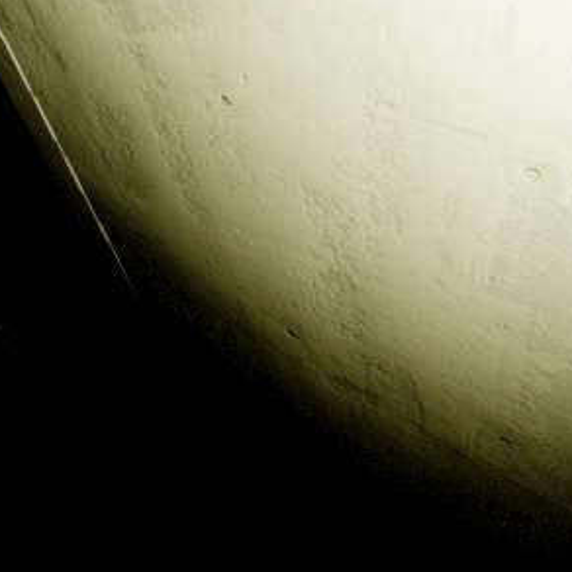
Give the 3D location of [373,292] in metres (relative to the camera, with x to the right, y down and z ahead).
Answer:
(0.33, 0.01, 2.69)

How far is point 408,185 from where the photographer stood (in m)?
2.09

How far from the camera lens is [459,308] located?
96.3 inches

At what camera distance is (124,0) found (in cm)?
212

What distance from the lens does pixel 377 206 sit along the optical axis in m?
2.25

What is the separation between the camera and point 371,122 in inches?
77.0

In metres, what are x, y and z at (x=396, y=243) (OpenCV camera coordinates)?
(0.37, -0.17, 2.35)

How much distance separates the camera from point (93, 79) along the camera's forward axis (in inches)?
104

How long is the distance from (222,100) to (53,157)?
1.72m

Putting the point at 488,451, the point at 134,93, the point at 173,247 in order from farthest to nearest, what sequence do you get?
the point at 173,247 > the point at 488,451 > the point at 134,93

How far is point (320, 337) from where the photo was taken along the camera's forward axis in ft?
10.7

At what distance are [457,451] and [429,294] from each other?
1.14 meters

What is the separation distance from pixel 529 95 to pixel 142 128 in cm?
168

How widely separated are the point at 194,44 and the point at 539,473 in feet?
7.41

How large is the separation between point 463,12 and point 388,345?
1675 millimetres

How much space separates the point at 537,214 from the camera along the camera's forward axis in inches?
75.0

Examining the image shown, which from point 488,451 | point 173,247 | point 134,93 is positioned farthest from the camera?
point 173,247

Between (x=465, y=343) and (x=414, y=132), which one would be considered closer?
(x=414, y=132)

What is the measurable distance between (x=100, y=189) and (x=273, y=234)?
1281mm

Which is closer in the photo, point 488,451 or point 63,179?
point 488,451

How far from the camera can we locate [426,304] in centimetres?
254

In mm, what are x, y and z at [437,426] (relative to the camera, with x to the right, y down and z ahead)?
(660, 612, 3245)
